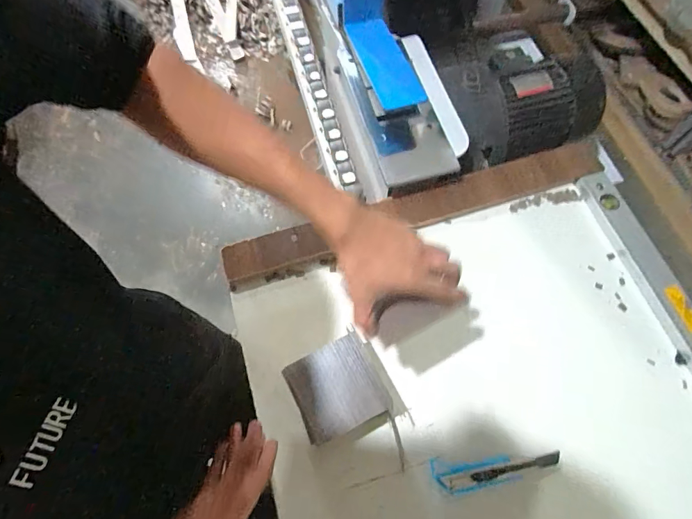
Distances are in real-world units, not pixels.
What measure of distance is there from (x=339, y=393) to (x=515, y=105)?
696 millimetres

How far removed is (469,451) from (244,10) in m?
2.233

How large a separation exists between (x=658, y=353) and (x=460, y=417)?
1.085 ft

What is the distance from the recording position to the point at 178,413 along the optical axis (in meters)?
0.454

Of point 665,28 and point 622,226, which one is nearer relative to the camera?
point 622,226

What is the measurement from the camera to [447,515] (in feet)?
1.793

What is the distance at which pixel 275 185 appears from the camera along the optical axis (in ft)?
1.350

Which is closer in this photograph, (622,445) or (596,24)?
(622,445)

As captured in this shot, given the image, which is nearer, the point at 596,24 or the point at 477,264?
the point at 477,264

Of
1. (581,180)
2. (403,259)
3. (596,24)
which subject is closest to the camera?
(403,259)

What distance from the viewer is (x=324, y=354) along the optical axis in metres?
0.555

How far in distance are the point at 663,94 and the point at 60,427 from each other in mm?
2294

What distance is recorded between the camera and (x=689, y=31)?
158.2 centimetres

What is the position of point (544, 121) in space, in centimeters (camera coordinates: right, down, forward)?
(42.2, -29.3, 83.0)

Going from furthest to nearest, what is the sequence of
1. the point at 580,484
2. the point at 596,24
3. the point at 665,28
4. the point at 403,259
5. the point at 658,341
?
the point at 596,24, the point at 665,28, the point at 658,341, the point at 580,484, the point at 403,259

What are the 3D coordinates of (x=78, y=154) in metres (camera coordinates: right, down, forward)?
(-1.219, -0.480, 1.782)

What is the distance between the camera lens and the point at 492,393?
2.000 ft

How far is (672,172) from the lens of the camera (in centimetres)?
166.7

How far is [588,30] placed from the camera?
6.686 feet

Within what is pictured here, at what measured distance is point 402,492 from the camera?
21.87 inches

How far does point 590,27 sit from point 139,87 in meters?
2.443

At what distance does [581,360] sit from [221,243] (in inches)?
51.61

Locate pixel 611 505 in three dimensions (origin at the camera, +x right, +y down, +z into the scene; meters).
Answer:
(0.353, 0.328, 0.520)
